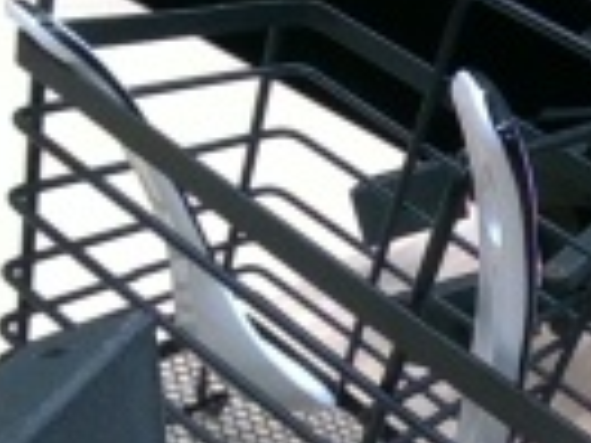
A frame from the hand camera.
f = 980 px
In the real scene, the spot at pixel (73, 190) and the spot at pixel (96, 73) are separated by nine inches, point to point.
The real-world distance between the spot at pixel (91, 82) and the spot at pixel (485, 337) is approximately three inches.
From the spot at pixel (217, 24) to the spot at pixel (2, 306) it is six inches.
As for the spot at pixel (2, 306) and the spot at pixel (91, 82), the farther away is the spot at pixel (2, 306).
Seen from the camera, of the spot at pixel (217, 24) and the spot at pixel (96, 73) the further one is the spot at pixel (217, 24).
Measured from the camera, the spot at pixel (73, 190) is sixteen inches away.
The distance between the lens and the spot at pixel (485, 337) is five inches.
